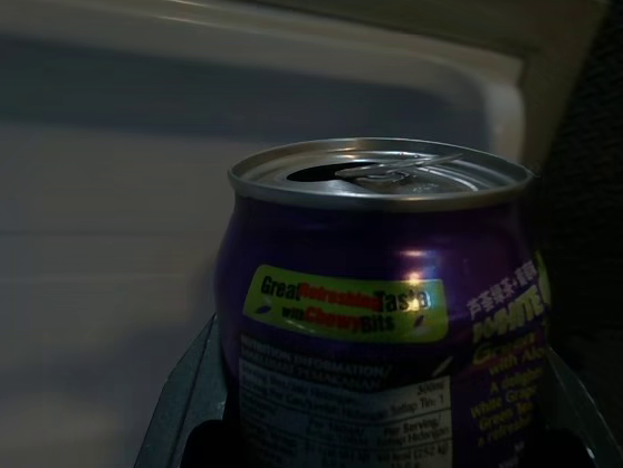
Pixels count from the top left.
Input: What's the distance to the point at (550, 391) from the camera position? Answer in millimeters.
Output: About 67 mm.
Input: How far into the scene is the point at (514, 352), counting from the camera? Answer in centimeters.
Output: About 6.1 cm.
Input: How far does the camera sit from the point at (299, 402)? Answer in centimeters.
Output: About 6.0 cm.
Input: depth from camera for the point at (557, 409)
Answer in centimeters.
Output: About 6.6 cm.
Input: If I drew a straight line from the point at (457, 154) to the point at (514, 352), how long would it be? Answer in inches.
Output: About 1.9 in.
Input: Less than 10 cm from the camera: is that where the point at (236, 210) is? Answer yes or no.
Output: Yes.
